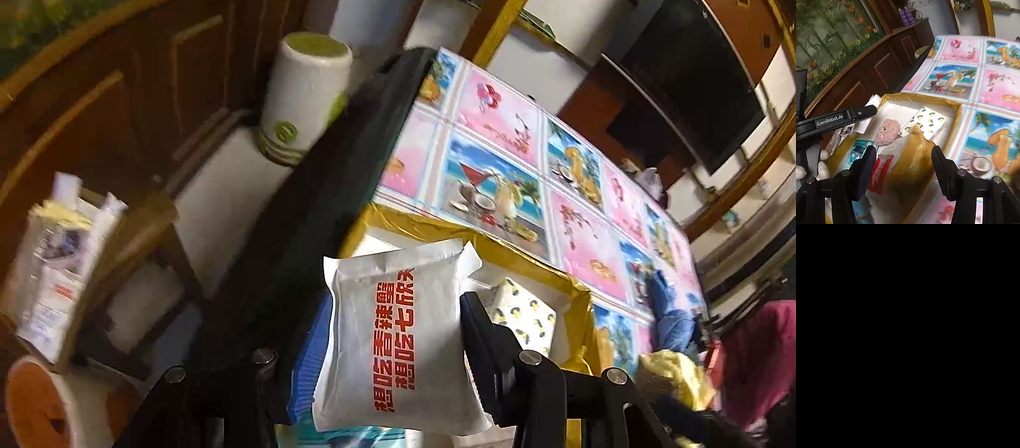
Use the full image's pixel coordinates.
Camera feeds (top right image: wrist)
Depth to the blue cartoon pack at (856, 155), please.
21.8 cm.

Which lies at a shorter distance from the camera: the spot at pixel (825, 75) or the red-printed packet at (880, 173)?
The red-printed packet at (880, 173).

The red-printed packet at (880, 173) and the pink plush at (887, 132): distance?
7.9 cm.

